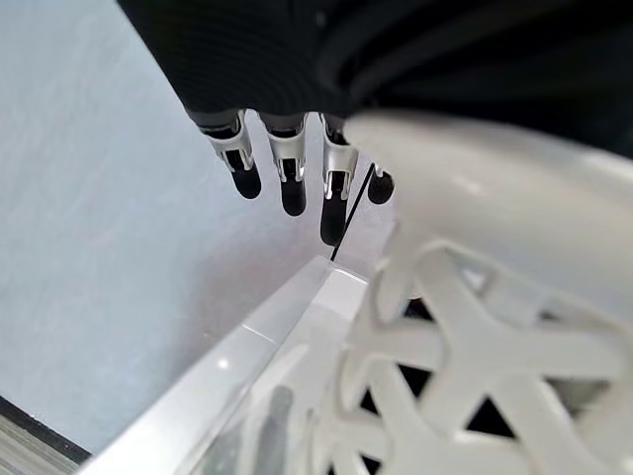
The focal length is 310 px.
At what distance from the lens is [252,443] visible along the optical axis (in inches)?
6.41

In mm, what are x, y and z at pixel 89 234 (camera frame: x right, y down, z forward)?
(-445, -43, 591)

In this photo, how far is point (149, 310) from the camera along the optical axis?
0.594 metres

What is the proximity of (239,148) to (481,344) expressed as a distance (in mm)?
150

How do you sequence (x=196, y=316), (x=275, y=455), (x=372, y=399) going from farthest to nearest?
(x=196, y=316) → (x=275, y=455) → (x=372, y=399)

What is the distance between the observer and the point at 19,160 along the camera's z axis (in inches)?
23.31

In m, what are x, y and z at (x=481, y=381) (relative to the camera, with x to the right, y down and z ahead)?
(0.038, 0.030, 0.074)

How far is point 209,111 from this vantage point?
0.123m

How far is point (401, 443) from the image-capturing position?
8.9cm

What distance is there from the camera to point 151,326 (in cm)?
59.9

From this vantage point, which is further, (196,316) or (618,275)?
(196,316)

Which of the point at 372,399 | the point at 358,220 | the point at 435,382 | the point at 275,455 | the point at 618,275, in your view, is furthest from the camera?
the point at 358,220

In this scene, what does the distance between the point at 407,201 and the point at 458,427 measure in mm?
62

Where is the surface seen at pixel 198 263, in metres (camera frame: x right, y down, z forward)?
(-0.227, 0.013, 0.564)

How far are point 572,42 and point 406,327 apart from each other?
0.244 ft

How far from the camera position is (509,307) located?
72mm

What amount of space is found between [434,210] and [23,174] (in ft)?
2.655

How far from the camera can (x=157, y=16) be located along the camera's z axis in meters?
0.086

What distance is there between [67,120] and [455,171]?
0.732 meters

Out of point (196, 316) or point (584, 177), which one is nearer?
point (584, 177)

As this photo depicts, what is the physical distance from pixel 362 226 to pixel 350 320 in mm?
221

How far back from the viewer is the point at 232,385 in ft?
0.612
